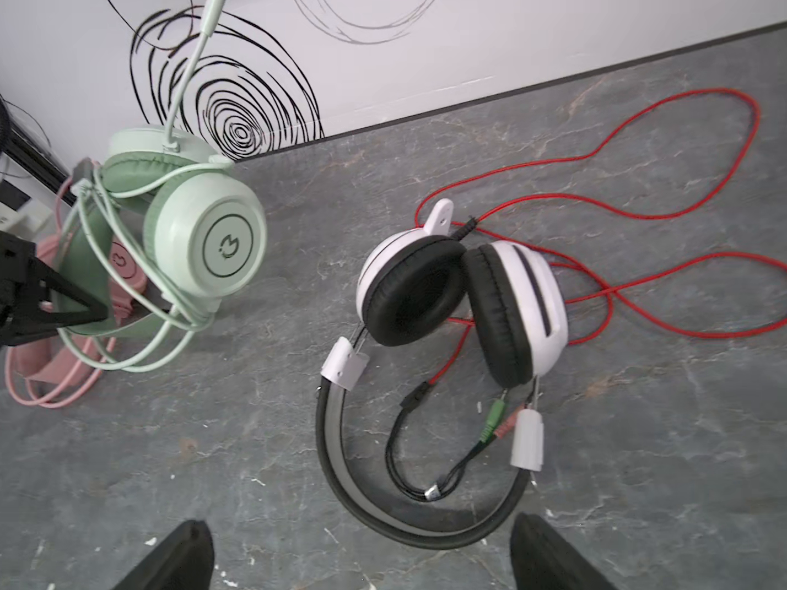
Q: Viewing this image upside down (turned, not mirrored), which side of the white-and-black headset @ <421, 269> is the mint-green headset @ <164, 177> on, right or left?
A: right
Q: If you sort the white-and-black headset @ <421, 269> and the mint-green headset @ <164, 177> by x ascending, which is at index 0, the white-and-black headset @ <421, 269> or the mint-green headset @ <164, 177>?
A: the mint-green headset
